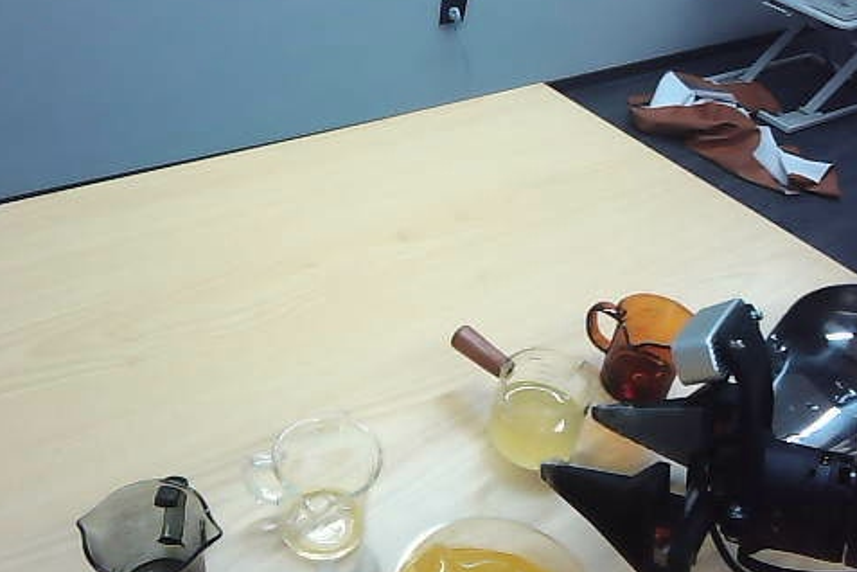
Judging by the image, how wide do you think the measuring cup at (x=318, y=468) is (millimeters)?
Maybe 79 millimeters.
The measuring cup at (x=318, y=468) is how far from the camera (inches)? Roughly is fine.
Depth: 20 inches.
